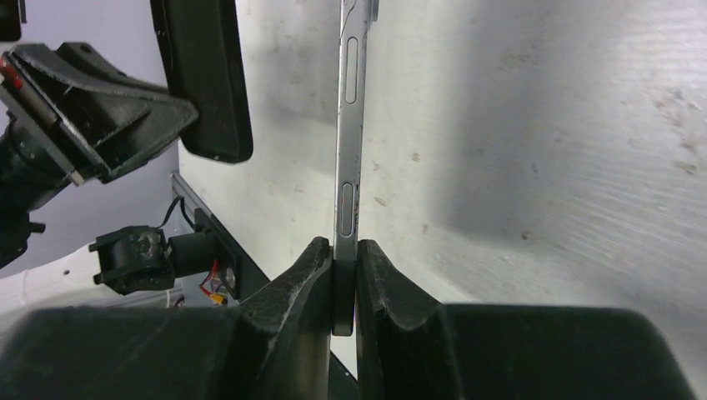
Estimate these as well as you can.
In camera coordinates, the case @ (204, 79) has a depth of 23.2 centimetres.
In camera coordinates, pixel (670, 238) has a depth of 12.6 centimetres.
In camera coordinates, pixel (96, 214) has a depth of 71.2 centimetres.
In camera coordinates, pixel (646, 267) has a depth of 13.2 centimetres.
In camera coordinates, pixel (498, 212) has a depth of 17.8 centimetres.
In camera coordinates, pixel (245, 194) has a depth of 45.1 centimetres.
